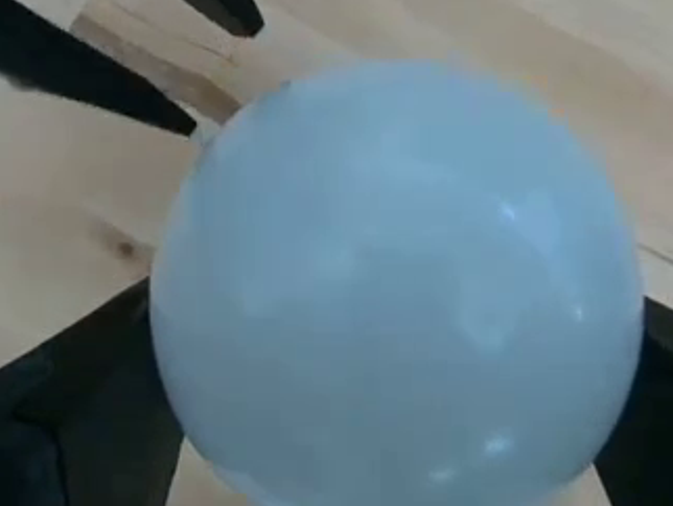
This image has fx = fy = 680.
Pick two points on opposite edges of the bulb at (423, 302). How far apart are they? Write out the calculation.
Physical size ≈ 5.8 cm
Opposite edges: (151, 302), (642, 302)
Apparent size = 642 − 151 = 491 px
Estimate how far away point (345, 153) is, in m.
0.075
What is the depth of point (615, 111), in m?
0.228
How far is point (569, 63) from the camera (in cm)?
22.8
